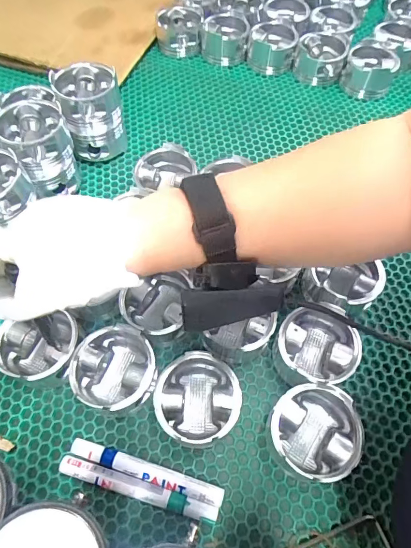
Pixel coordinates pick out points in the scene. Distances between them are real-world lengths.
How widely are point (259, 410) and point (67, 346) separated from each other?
20.2cm

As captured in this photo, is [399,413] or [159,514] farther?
[399,413]

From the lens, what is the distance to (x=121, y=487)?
0.341 meters

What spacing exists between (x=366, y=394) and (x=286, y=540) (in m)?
0.156

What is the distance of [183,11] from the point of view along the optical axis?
2.267 ft

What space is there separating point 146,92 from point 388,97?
0.396 metres

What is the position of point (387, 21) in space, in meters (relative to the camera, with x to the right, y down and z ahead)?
(0.324, -0.452, 0.686)

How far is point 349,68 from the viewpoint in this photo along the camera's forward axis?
62.1cm

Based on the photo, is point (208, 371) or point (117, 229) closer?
point (117, 229)

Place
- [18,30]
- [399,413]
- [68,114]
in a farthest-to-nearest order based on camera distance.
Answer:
1. [18,30]
2. [68,114]
3. [399,413]

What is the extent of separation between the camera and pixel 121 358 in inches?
15.88

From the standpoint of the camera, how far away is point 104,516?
34.0 cm

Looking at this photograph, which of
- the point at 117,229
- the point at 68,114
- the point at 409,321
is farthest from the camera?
the point at 68,114

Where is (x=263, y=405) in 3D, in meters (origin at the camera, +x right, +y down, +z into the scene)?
(0.058, 0.133, 0.388)

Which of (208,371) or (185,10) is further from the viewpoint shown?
(185,10)

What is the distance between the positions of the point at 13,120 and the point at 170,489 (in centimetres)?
44.8

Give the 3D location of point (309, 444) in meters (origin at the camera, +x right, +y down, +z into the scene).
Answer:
(0.098, 0.161, 0.362)

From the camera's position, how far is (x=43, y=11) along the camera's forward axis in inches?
27.31

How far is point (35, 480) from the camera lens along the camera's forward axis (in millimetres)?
357

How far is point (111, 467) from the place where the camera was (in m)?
0.350

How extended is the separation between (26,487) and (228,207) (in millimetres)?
318

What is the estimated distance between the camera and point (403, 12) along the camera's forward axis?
2.325 ft

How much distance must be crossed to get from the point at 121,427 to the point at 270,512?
157 millimetres
